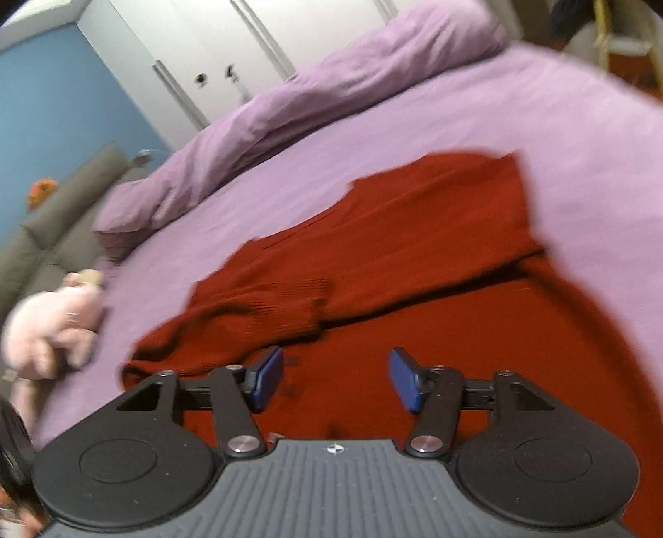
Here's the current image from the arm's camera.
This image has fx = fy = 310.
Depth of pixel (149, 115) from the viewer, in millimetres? 1909 mm
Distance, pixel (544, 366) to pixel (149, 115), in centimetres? 280.4 cm
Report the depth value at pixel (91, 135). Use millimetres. 1448 mm
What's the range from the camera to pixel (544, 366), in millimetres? 145 mm
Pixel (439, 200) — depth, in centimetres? 27.2 cm
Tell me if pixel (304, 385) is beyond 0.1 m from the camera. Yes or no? Yes
